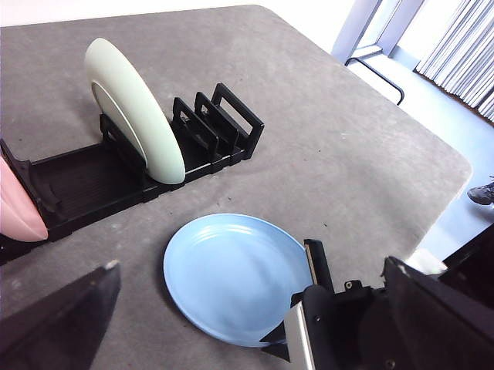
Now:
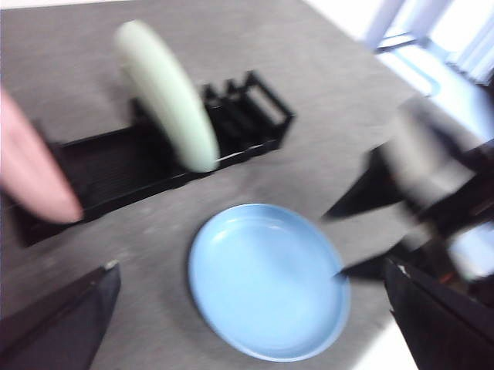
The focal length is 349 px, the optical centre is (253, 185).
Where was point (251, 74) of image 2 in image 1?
[218, 88]
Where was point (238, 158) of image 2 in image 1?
[208, 169]
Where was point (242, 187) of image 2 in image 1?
[212, 198]
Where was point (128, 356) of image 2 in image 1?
out of view
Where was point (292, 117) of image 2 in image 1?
[262, 127]
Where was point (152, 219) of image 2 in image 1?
[123, 233]
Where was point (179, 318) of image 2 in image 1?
[151, 329]
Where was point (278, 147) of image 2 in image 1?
[248, 157]
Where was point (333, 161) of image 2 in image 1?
[302, 169]
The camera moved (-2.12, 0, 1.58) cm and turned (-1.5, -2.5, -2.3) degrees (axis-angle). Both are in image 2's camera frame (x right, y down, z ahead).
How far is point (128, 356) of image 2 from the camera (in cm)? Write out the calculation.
Match in image 1: out of view, so can't triangulate
Depth ≈ 35.4 cm
